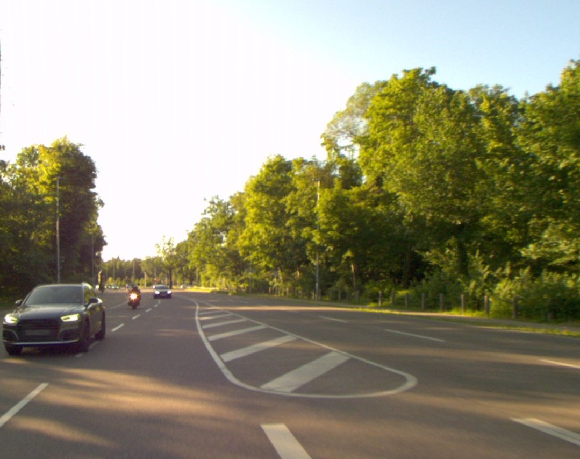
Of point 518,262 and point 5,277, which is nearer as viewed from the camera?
point 518,262

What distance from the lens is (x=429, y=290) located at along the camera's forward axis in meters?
30.5

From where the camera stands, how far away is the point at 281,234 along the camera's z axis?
66.3 m

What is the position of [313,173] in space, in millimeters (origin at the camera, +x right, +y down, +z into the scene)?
(1572, -5343, 51817)

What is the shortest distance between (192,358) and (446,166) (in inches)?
803

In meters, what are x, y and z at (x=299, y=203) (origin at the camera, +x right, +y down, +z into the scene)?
(0.31, -2.54, 53.05)

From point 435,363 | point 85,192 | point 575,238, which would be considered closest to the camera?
point 435,363

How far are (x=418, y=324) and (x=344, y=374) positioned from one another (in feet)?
33.0

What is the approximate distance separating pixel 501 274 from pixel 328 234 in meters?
22.6

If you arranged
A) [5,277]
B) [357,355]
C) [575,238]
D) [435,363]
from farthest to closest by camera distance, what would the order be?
[5,277]
[575,238]
[357,355]
[435,363]

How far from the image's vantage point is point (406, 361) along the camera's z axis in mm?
10229

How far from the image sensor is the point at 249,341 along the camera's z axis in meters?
13.3

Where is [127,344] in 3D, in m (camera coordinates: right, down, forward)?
(-4.50, 3.14, 12.65)

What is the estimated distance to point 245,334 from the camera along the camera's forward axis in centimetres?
1496

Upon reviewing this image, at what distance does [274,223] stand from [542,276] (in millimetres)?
33416

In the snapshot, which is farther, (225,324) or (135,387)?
(225,324)

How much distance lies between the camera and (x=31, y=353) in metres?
10.9

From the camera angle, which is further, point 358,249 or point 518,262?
point 358,249

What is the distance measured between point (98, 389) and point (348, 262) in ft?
138

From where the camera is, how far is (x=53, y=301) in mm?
11913

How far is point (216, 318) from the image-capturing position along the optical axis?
71.9ft

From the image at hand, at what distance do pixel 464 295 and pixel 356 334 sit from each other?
1223 cm

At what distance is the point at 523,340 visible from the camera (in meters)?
14.0
